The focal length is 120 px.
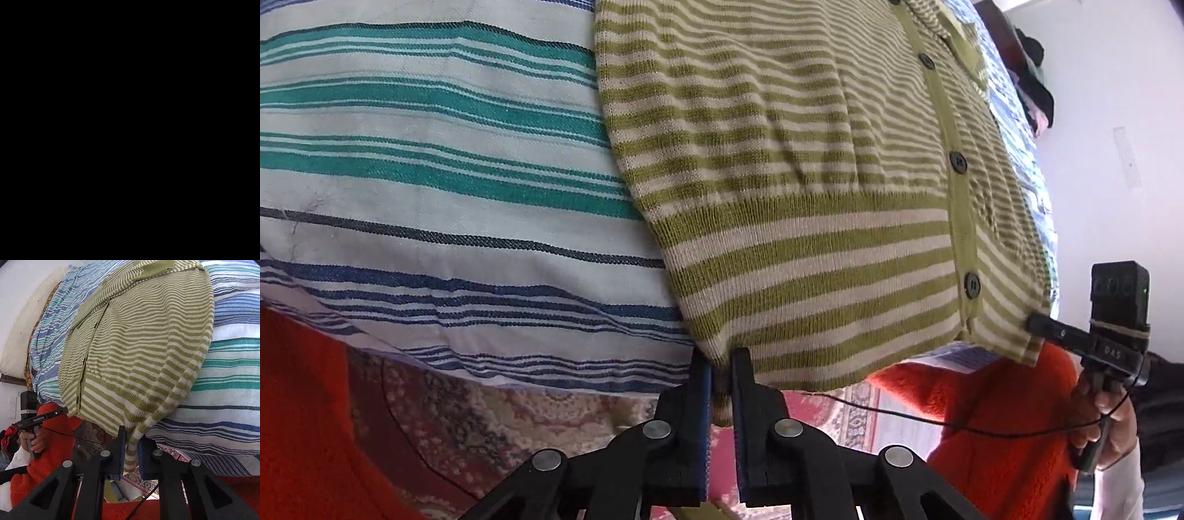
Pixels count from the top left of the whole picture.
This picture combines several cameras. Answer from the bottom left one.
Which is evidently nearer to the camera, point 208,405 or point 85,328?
point 208,405

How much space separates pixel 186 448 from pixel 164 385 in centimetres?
6.2

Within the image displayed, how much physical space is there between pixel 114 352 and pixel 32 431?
344mm

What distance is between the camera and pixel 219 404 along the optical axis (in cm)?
6.9

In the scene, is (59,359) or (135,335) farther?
(59,359)

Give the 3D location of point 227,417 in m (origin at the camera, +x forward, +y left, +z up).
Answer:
(0.064, -0.067, -0.018)

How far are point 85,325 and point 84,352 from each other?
133mm

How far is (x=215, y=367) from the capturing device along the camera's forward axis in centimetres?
7.8

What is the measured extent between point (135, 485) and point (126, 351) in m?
0.872

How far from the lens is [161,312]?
0.422 feet

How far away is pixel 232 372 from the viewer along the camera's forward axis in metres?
0.066

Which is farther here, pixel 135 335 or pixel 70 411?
pixel 70 411

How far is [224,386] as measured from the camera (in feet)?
0.227

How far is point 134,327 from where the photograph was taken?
0.153m

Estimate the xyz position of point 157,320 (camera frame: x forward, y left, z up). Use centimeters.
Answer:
(13.0, -3.3, 8.4)

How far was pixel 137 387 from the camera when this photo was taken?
0.407 feet

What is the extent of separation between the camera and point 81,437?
1173mm
